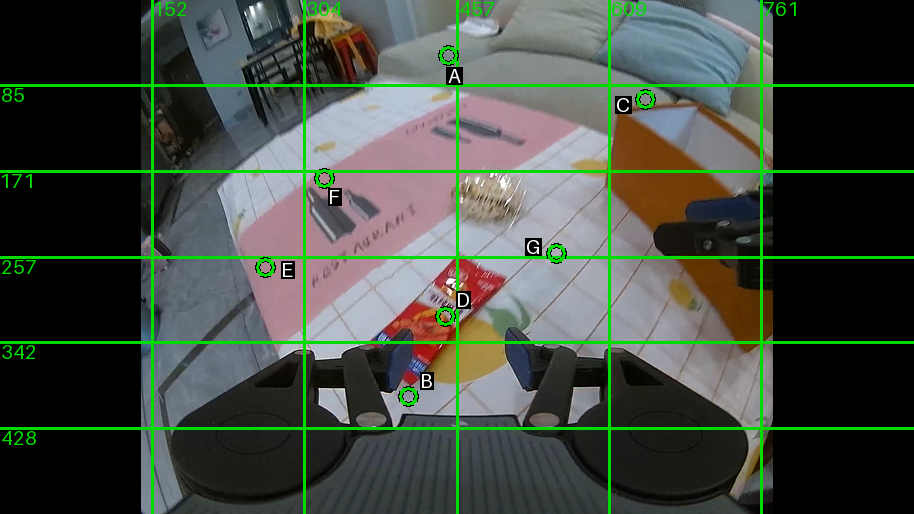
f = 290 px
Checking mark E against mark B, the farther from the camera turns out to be mark E.
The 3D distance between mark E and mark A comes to 92 cm.
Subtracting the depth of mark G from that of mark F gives 17 cm.
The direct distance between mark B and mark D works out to 8 cm.
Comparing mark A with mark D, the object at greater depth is mark A.
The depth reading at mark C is 52 cm.
